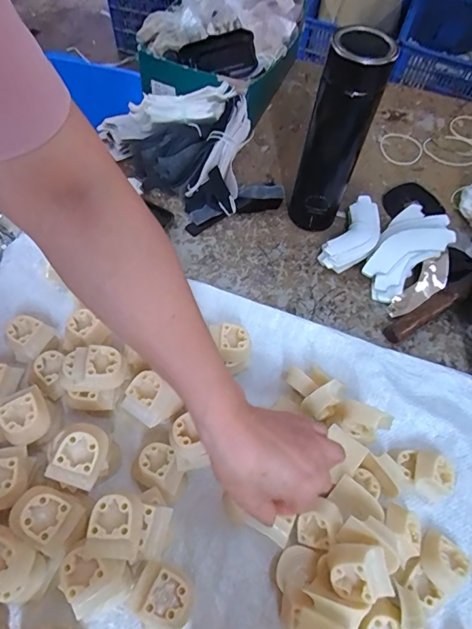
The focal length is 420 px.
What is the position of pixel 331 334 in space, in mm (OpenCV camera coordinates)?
(108, 22, 479)

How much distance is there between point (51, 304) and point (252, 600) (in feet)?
1.18

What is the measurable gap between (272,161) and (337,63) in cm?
24.5

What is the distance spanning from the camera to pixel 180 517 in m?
0.38

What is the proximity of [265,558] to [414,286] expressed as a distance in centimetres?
35.6

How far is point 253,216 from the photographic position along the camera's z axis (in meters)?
0.57

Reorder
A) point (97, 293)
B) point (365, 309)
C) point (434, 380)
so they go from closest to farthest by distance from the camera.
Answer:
point (97, 293), point (434, 380), point (365, 309)

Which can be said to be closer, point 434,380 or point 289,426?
point 289,426

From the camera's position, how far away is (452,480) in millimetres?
395

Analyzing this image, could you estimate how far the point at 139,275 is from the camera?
0.917ft

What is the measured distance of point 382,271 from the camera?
516 millimetres

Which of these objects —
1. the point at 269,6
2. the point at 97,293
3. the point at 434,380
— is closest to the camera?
the point at 97,293

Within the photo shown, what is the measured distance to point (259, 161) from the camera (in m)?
0.64

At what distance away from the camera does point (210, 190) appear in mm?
556

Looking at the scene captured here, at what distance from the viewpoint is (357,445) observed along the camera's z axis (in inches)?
15.40

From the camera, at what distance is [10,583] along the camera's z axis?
307 millimetres

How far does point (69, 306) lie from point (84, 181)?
253mm

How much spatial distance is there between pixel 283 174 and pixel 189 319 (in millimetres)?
398

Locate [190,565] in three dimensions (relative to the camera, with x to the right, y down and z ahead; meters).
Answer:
(-0.039, 0.213, 0.362)

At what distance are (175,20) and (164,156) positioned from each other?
20.8 centimetres

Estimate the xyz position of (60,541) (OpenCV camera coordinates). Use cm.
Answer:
(-13.6, 17.5, 32.8)

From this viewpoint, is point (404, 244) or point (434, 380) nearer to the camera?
point (434, 380)

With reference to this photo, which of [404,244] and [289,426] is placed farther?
[404,244]
